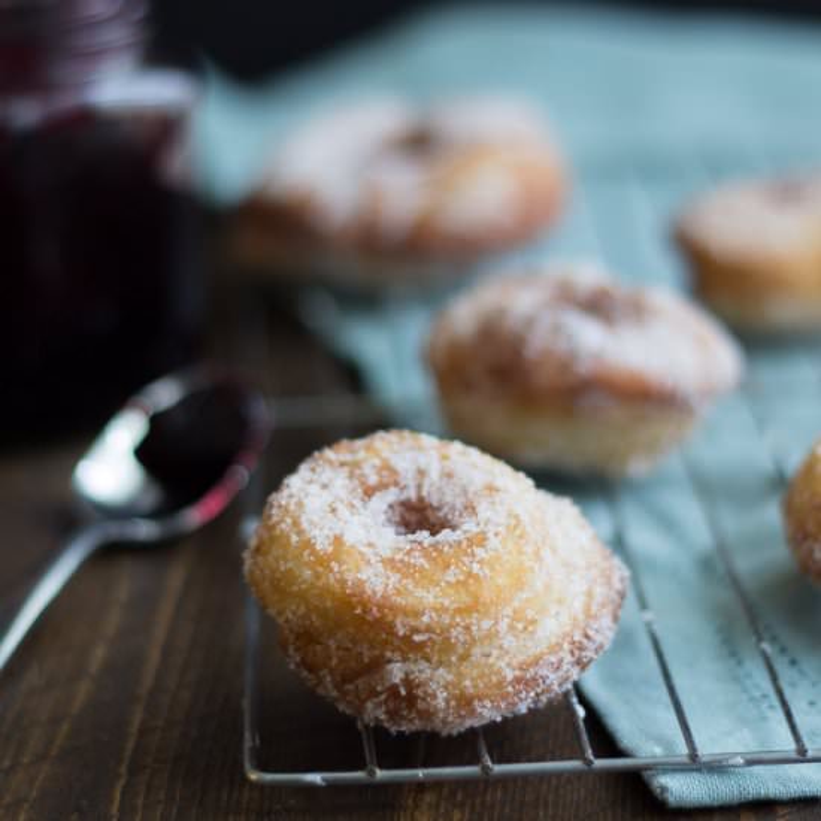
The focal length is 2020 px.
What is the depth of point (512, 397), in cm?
48.8
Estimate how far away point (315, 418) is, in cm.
54.1
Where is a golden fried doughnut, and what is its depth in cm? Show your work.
Pixel: (430, 584)
Edge pixels: (254, 536), (612, 629)
Size in pixels = √((612 - 254)² + (629 - 536)²) = 370 px
True size ≈ 7.2 cm
Depth = focal length · true size / size in pixels = 2020 · 7.2 / 370 = 39.3 cm
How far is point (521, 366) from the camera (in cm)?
48.6
